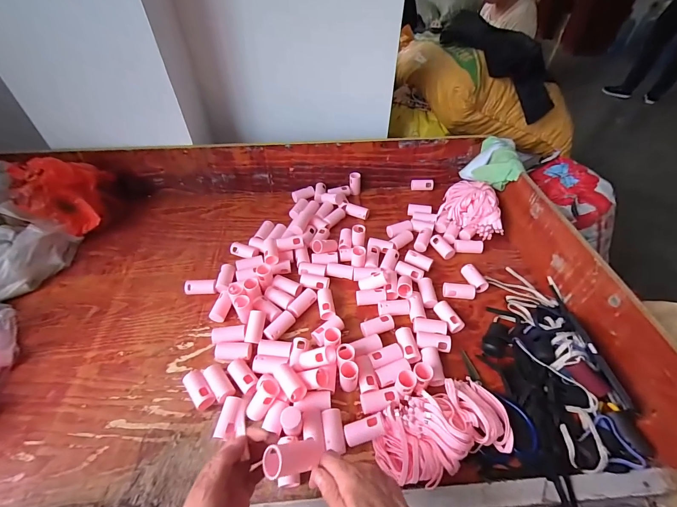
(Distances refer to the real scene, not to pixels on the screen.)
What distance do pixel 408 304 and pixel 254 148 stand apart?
590 mm

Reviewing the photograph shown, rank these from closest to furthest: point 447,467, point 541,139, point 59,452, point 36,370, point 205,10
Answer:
1. point 447,467
2. point 59,452
3. point 36,370
4. point 205,10
5. point 541,139

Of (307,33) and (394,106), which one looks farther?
(394,106)

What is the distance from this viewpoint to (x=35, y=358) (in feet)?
2.024

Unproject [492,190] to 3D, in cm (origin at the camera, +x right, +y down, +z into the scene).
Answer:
(40.2, -16.5, 81.5)

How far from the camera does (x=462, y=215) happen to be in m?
0.809

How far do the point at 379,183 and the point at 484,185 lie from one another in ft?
0.987

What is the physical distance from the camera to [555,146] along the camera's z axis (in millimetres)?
1072

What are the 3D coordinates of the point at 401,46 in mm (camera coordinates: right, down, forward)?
(294, -970, 1466)

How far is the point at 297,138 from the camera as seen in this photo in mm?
1006

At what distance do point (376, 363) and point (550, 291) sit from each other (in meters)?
0.422

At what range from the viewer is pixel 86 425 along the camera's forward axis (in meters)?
0.538

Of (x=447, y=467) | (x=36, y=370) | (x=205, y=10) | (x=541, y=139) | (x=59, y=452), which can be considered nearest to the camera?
(x=447, y=467)

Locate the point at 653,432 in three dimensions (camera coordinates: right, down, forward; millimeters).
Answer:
(481, 273, 477)

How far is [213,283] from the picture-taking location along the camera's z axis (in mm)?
719

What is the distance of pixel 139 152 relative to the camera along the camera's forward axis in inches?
33.48

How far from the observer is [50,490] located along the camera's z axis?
47.3cm

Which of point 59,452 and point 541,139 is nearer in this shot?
point 59,452

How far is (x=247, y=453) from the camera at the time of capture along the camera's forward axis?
1.182 feet

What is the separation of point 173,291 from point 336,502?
573mm

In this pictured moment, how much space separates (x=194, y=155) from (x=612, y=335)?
1025mm

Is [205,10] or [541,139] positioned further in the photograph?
[541,139]

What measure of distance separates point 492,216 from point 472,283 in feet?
0.616
